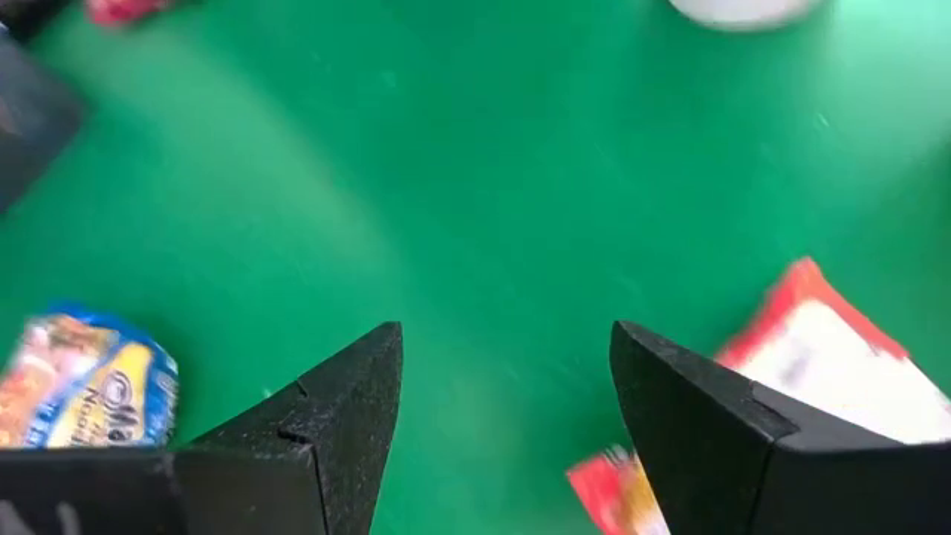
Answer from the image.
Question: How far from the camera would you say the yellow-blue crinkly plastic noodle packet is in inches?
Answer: 10.5 in.

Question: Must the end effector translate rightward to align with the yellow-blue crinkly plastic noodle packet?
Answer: Nope.

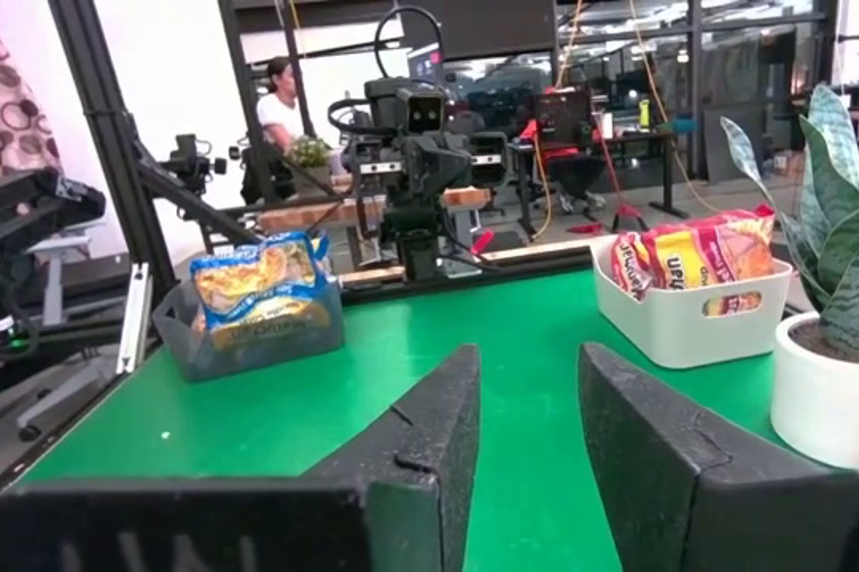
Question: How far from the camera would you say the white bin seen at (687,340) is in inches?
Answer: 18.2 in.

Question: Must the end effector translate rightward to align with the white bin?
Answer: Yep.

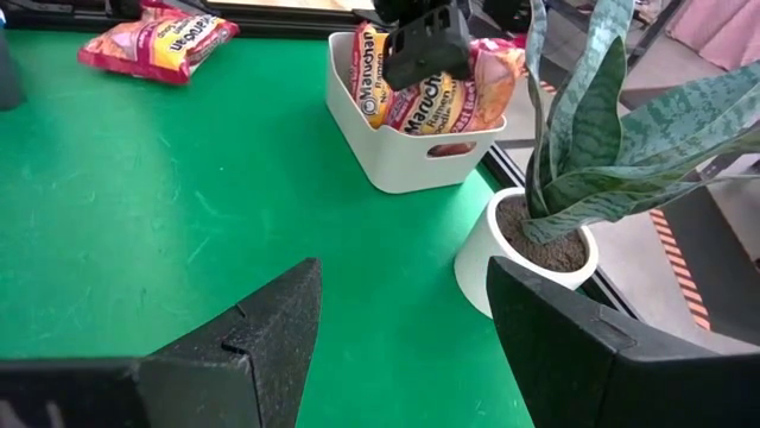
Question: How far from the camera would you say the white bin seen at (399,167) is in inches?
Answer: 14.5 in.

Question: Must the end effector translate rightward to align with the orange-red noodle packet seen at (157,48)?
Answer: Nope.

